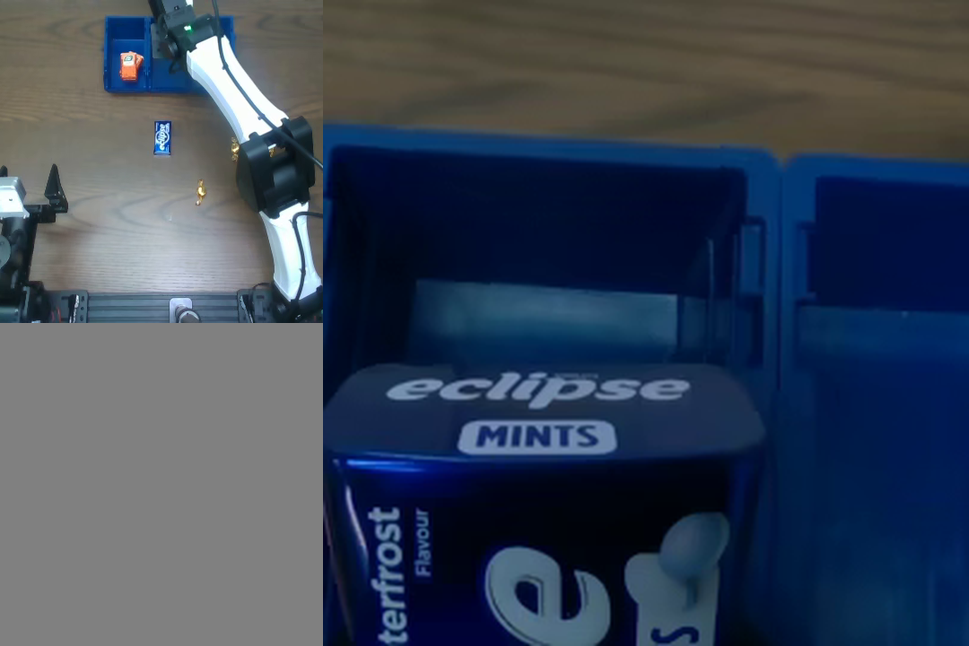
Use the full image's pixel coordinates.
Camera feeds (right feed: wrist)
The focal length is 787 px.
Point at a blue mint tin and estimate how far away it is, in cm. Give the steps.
Location: (539, 541)
Endpoints: (341, 579), (721, 579)
Size in pixels = 721 - 341 = 380 px
Physical size: about 3.2 cm
Distance = focal length * physical size / size in pixels = 787 * 3.2 / 380 = 6.6 cm
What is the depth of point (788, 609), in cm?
14.9
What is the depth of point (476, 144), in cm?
16.5
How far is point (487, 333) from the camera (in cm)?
22.8
